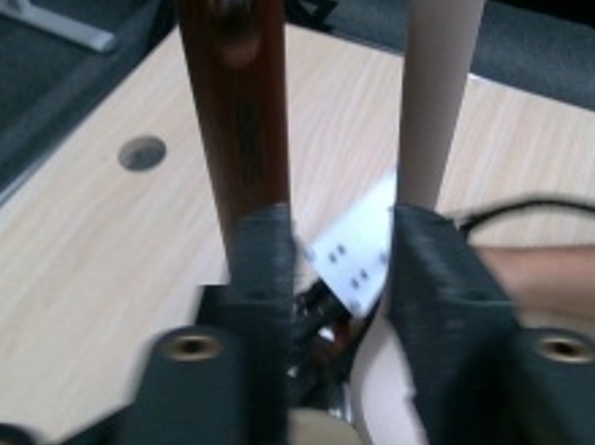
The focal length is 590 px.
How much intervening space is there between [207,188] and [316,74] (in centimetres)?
19.2

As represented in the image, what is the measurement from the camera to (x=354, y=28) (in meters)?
1.651

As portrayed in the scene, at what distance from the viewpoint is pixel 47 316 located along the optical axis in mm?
494

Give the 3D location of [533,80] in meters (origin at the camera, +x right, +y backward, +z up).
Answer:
(0.620, -1.546, 0.374)

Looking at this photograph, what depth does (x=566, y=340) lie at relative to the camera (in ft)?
0.236

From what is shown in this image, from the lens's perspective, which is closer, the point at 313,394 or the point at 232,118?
the point at 232,118

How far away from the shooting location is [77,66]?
1.702 meters

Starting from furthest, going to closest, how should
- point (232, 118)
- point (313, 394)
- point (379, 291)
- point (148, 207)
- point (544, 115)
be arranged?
point (544, 115) → point (148, 207) → point (313, 394) → point (379, 291) → point (232, 118)

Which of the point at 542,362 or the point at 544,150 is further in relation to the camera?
the point at 544,150

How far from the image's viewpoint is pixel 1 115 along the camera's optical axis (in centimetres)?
159.2

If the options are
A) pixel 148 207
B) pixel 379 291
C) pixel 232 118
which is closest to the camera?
pixel 232 118

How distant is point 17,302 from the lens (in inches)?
19.76

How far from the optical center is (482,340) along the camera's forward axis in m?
0.077

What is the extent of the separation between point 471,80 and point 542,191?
160mm

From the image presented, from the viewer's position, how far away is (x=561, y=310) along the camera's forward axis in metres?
0.440

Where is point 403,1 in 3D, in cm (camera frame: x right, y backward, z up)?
(30.8, -171.1, 64.4)

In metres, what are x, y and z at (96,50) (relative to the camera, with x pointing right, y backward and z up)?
(-0.588, -1.713, 0.505)

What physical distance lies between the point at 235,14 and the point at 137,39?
1813 mm

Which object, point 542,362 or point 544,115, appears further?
point 544,115

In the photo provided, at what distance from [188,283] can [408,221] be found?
0.422m

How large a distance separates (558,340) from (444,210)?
1.591ft

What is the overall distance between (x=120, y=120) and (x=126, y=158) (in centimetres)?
5.7

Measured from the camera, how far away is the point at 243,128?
0.113 m
